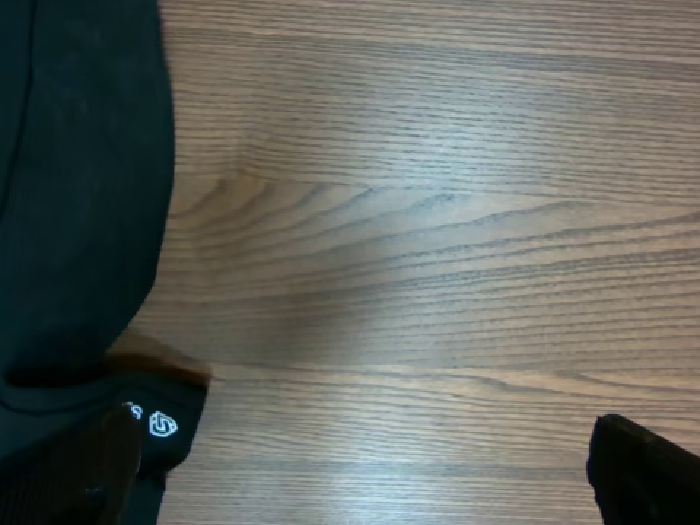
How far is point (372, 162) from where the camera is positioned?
1.001ft

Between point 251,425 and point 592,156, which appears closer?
point 592,156

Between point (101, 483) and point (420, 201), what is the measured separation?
0.254 meters

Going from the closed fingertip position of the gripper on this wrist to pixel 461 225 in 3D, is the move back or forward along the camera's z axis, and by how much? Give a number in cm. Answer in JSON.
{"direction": "forward", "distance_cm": 21.6}

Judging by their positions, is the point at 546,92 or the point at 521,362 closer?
the point at 546,92

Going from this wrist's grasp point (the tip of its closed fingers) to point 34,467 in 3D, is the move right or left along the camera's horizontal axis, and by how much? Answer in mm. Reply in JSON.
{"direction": "left", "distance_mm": 48}

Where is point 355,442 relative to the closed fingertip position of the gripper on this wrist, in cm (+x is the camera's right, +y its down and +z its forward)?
(0.1, 9.3, 23.8)

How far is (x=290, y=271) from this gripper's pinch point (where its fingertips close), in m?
0.225

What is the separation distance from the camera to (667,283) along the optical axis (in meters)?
0.319

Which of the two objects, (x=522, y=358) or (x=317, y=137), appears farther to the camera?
(x=522, y=358)

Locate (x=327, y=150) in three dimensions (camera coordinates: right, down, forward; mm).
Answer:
(-14, -71, 304)

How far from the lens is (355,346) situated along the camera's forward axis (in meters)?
0.323

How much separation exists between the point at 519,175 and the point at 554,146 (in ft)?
0.097

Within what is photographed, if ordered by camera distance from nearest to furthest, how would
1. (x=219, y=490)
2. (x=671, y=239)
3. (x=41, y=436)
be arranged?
1. (x=41, y=436)
2. (x=671, y=239)
3. (x=219, y=490)

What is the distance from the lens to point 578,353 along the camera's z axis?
1.069 feet

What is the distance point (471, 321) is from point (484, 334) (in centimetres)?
1.3

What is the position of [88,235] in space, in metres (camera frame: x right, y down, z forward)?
(-0.162, -0.017, 0.299)

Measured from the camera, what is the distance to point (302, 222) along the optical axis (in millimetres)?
310

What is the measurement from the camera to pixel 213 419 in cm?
32.9

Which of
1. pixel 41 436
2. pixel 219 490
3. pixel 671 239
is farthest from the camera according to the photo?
pixel 219 490

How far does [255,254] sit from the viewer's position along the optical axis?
1.026 ft

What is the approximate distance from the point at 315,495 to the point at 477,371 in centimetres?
14.6

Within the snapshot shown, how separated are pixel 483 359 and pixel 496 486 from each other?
0.098 metres

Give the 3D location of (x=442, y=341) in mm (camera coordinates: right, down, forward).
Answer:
(64, 54, 323)

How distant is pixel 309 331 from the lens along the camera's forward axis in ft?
1.053

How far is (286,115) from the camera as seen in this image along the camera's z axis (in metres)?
0.300

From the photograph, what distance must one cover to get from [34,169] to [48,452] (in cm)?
27.7
